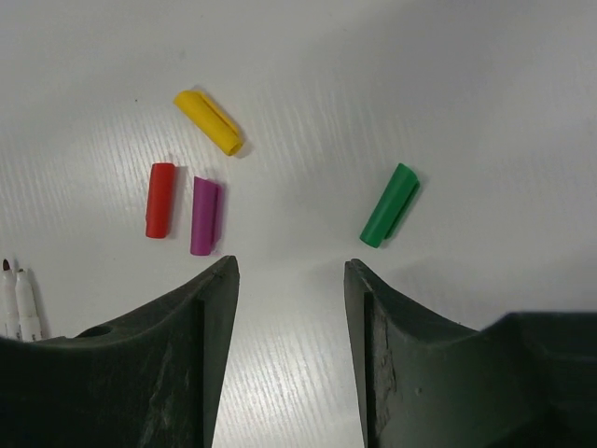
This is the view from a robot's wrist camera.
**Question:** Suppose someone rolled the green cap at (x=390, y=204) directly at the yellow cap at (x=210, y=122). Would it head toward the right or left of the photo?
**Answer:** left

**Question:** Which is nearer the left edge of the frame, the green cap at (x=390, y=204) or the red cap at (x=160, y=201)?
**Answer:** the red cap

